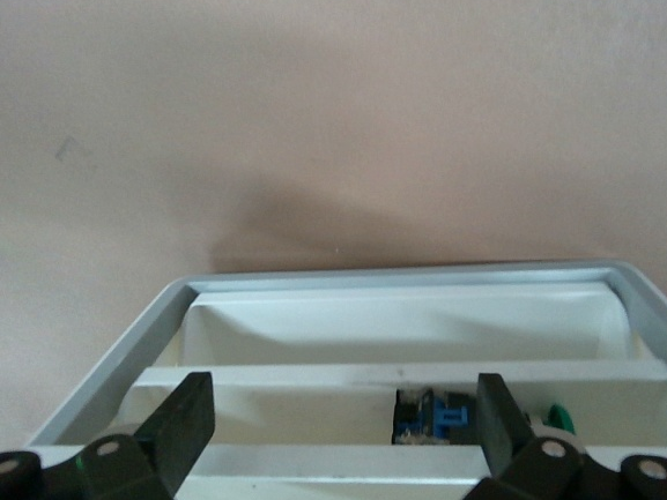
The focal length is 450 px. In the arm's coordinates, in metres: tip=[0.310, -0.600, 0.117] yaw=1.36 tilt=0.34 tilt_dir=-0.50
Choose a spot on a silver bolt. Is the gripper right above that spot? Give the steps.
Silver bolt: at (651, 468)
Where the gripper would land: (376, 247)
Error right in the picture ≈ 0.077 m
Error up in the picture ≈ 0.036 m, after correcting for the viewing angle (in raw pixels, the point is below the landing spot)
Picture right, in the arm's axes = (cos(yaw), sin(yaw)) = (cos(1.36), sin(1.36)) = (0.209, 0.978)
Picture up, in the arm's axes = (-sin(yaw), cos(yaw)) = (-0.978, 0.209)
Move = error right × picture right + error up × picture up = 0.077 × (0.209, 0.978) + 0.036 × (-0.978, 0.209) = (-0.019, 0.083) m
Target = tip + move = (0.310, -0.600) + (-0.019, 0.083) = (0.291, -0.517) m
Distance to move = √((-0.019)² + 0.083²) = 0.085 m
Lined up (within 0.02 m)? 0.085 ≥ 0.02, so no
